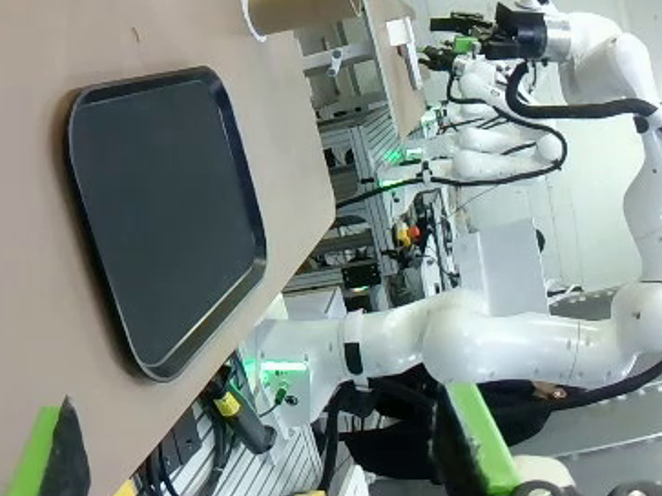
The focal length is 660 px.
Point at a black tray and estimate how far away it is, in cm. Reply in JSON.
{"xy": [163, 186], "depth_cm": 63.7}
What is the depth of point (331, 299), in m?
2.500
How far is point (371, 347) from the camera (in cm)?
103.7
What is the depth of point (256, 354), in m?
1.077
